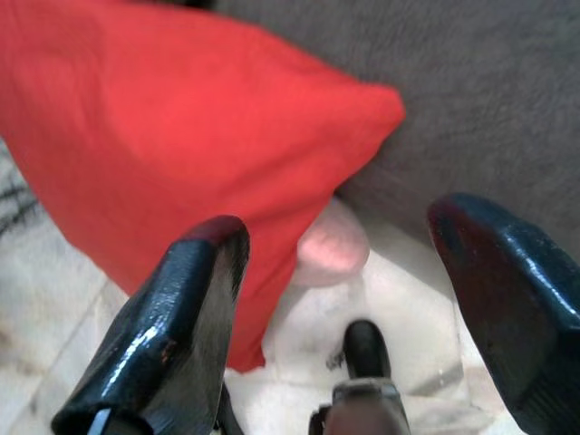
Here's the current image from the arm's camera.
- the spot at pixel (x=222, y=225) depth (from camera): 3.4 inches.
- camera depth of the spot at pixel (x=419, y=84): 9.9 inches.
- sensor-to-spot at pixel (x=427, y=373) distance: 24.5 inches.
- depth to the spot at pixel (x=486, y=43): 9.5 inches.
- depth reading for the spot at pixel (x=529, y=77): 9.2 inches.
